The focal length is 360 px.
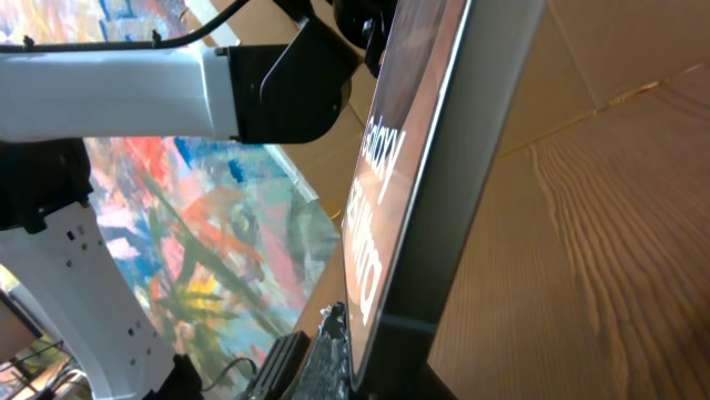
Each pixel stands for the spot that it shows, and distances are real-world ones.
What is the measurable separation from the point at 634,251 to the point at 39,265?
0.532 metres

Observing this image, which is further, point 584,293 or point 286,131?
point 584,293

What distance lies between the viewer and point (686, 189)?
372 mm

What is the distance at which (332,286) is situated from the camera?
0.685 m

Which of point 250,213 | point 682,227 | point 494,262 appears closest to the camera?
point 682,227

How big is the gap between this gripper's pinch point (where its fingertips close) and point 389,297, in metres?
0.045

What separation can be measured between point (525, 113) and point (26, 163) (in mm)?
706

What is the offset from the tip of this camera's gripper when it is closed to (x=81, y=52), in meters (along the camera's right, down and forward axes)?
(-0.168, -0.125, 0.127)

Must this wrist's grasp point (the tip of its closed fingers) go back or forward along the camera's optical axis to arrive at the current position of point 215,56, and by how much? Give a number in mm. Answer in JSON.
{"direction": "forward", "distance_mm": 109}

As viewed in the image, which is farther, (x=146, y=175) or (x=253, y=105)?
(x=146, y=175)

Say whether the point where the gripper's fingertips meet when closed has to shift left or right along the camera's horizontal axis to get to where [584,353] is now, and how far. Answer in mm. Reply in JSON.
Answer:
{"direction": "right", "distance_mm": 194}

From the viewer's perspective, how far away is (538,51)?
2.007 feet

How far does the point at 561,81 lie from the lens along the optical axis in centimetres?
62.2

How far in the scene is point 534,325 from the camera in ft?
1.143

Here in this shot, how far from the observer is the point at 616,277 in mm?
338

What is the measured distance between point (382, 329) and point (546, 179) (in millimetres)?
573

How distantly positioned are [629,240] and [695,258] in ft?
0.187

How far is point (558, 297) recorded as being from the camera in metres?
0.358

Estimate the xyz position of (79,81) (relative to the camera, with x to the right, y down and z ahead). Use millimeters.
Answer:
(-168, -72, 219)

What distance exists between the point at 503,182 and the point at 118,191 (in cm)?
107.5

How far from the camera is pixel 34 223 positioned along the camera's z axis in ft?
0.933

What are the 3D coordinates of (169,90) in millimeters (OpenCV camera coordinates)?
(-109, -64, 215)

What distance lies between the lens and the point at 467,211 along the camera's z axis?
5.1 centimetres

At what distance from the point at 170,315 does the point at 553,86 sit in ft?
4.558

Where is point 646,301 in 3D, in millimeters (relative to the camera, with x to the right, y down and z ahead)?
(249, 87, 301)

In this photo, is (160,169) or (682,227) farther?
(160,169)

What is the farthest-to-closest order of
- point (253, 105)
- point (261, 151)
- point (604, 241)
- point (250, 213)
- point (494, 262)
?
point (250, 213) > point (261, 151) > point (494, 262) > point (604, 241) > point (253, 105)
